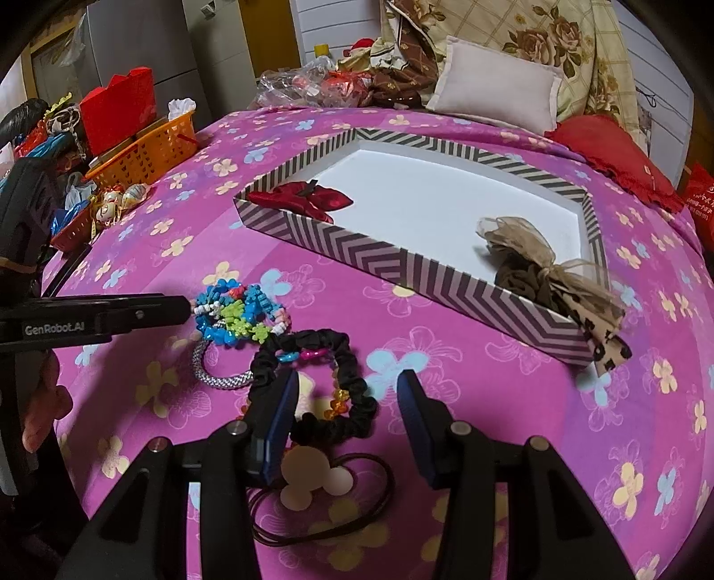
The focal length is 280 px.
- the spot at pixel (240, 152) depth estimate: 0.460 meters
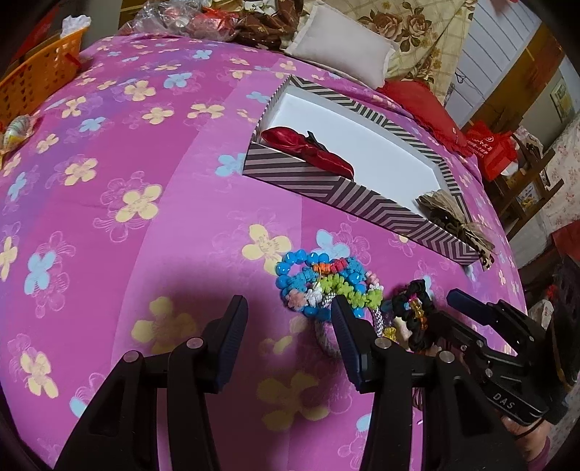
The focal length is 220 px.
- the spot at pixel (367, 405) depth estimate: 0.125 meters
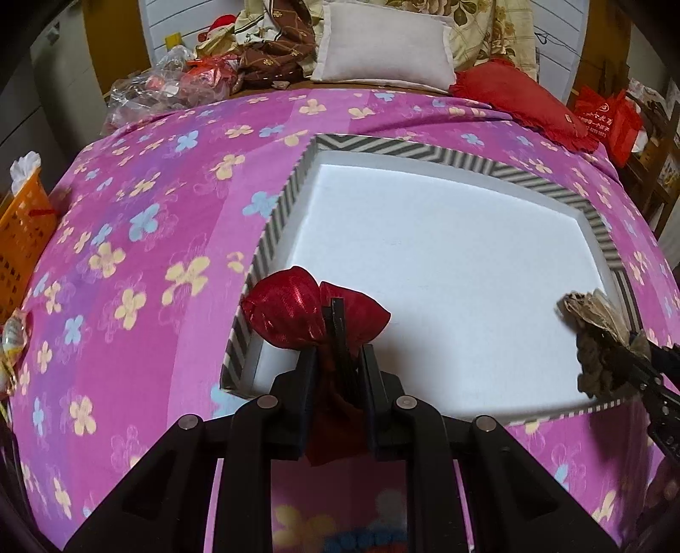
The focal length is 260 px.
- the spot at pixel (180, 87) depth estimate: 0.461 meters
